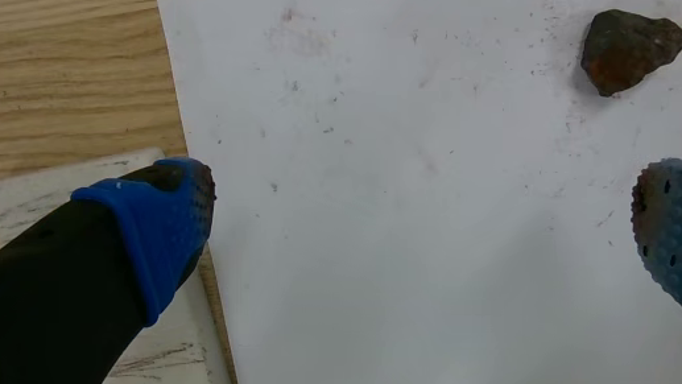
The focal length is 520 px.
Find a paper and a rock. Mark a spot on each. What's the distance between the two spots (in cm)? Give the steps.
Paper: at (455, 256), depth ≈ 18.2 cm
Rock: at (629, 50), depth ≈ 15.2 cm
Gap in the image plane ≈ 8.0 cm
Depth gap = 18.2 − 15.2 = 3.0 cm
Distance = √(gap in the image plane² + depth gap²) = √(8.0² + 3.0²) = 8.5 cm
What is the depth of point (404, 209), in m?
0.180
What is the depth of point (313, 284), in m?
0.186
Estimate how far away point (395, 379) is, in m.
0.192
